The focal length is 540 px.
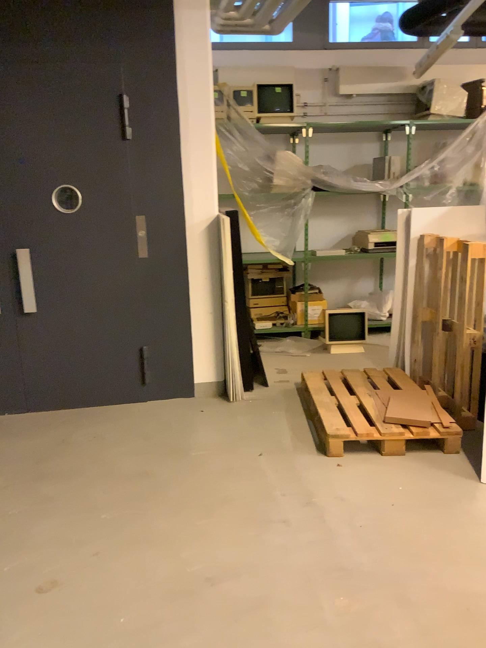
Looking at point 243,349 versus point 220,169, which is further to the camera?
point 243,349

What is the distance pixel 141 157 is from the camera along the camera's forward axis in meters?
3.79

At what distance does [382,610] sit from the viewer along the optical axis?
79.1 inches

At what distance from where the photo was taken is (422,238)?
3834 millimetres

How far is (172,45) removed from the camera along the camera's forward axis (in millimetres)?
3641

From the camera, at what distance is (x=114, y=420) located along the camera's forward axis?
12.6ft

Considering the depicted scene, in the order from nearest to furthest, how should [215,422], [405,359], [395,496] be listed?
[395,496], [215,422], [405,359]

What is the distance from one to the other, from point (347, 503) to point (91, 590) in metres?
1.26

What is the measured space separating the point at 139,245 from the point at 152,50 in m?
1.32

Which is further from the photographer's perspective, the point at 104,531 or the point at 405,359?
the point at 405,359

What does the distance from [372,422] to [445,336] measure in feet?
2.95

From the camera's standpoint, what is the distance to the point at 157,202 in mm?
3873

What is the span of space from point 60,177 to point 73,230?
0.37 meters

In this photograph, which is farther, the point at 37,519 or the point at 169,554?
the point at 37,519

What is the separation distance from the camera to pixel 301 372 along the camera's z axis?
4.41m

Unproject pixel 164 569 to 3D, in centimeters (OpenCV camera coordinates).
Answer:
(-33, 107, 228)

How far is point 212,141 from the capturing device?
3.86 meters

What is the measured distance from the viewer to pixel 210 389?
429 cm

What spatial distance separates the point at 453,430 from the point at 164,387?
2.10 meters

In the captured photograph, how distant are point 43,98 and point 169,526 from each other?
2.84 meters

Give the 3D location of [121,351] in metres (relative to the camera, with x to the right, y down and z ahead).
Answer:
(-0.91, 0.26, 4.07)

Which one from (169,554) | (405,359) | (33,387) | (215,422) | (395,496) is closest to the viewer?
(169,554)

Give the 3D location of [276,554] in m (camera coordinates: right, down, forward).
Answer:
(0.15, 1.03, 2.34)
